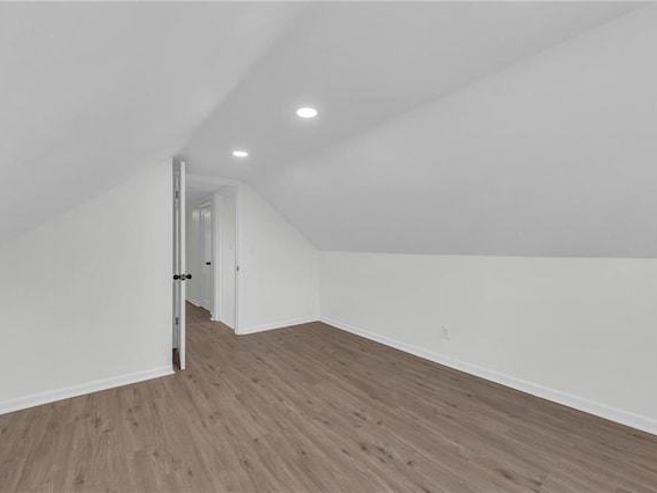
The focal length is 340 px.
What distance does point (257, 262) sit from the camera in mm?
4793

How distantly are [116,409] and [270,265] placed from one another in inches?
103

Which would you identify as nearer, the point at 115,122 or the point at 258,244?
the point at 115,122

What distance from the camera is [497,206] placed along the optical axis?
102 inches

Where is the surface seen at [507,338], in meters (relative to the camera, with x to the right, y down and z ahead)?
(1.62, 0.83, 3.06)

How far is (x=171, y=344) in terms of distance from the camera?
3.33 m

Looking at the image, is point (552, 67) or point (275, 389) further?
point (275, 389)

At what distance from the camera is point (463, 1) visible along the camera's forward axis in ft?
4.27

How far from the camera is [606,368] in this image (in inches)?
98.1

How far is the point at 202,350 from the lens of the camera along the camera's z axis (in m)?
4.01

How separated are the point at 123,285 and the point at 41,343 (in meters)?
0.70

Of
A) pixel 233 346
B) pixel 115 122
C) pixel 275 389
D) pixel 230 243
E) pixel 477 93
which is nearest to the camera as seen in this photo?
pixel 115 122

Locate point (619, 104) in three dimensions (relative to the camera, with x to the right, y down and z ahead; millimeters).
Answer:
(1387, -676, 1608)

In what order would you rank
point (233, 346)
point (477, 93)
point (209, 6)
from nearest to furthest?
point (209, 6) → point (477, 93) → point (233, 346)

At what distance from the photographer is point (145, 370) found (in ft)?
10.4

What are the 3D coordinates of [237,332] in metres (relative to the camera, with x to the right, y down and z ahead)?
(-1.24, 1.18, 4.65)

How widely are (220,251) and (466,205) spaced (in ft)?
12.5

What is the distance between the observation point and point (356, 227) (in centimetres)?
406

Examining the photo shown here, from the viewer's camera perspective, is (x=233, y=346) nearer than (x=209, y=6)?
No

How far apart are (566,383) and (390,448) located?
161 cm

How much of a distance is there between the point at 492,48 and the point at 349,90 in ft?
2.52

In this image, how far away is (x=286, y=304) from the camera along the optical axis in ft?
16.7

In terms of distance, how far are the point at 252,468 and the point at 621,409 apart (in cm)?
259
